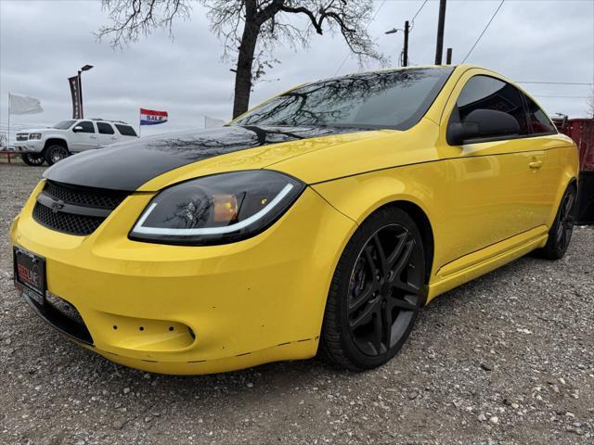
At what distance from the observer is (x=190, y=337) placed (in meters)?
1.63

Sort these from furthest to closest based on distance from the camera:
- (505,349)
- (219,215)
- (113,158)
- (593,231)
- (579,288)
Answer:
(593,231) → (579,288) → (505,349) → (113,158) → (219,215)

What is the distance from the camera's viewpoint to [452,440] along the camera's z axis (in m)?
1.68

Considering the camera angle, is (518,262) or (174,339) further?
(518,262)

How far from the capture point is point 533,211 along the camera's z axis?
11.0ft

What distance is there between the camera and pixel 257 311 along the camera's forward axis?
165 centimetres

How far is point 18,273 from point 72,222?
476 mm

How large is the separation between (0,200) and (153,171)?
22.2ft

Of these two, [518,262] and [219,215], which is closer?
[219,215]

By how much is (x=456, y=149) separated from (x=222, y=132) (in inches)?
49.4

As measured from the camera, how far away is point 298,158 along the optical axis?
178 centimetres

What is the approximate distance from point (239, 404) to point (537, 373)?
1387 mm

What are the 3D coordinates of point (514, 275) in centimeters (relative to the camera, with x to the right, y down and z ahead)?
(172, 42, 367)

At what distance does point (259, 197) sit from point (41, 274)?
36.0 inches

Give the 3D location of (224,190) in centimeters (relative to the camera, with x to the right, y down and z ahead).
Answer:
(-26, -11, 167)

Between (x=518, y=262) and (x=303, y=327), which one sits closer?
(x=303, y=327)

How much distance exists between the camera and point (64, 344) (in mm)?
2314

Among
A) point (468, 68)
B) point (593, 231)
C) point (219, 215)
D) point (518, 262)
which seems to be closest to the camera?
point (219, 215)

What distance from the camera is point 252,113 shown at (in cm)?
336

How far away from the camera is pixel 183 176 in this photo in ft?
5.70

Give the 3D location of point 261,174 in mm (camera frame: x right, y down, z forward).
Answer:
(-131, -175, 1705)

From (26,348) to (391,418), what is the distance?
1.76 metres

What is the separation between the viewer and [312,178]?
5.69ft
